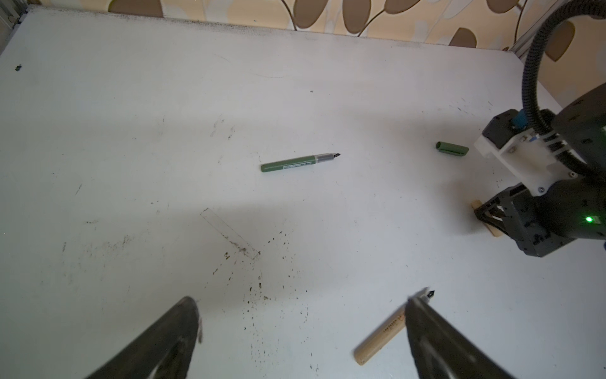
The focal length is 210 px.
Question: If this photo were rotated 180 degrees, which would then sit nearer the bottom edge, the tan pen at pixel (x=382, y=336) or the green pen at pixel (x=310, y=159)?
Answer: the green pen

Question: From the camera's view, which way should the gripper move to reach the tan pen at pixel (x=382, y=336): left or right?
Answer: right

